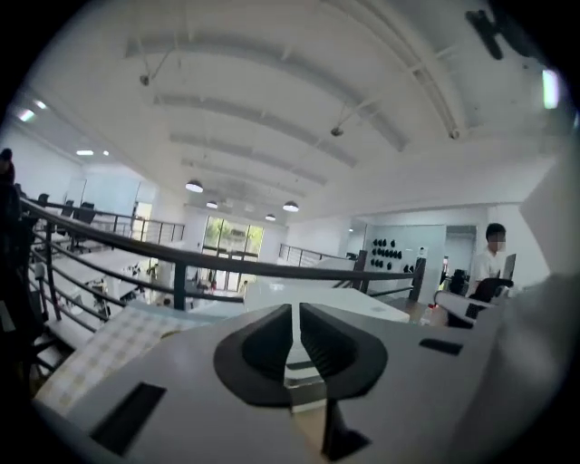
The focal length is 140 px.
(1) Say the depth of the point at (x=234, y=196).
a) 3.8 m
b) 2.3 m
c) 1.4 m
d) 6.2 m
Solution: d
(2) camera distance: the point at (x=392, y=188) less than the point at (x=379, y=253)?
a) No
b) Yes
Solution: b
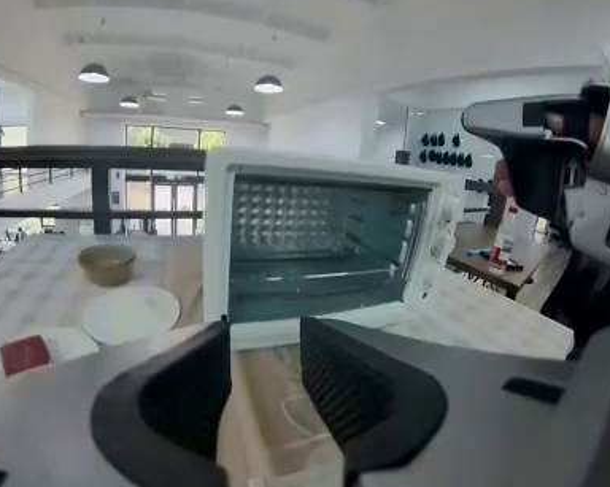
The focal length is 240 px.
(3) Say the depth of the point at (x=254, y=208).
a) 0.9 m
b) 0.5 m
c) 1.8 m
d) 0.3 m
Solution: b
(4) camera distance: the point at (x=316, y=214) less than the door seen at (x=275, y=410)?
a) No
b) Yes
Solution: a
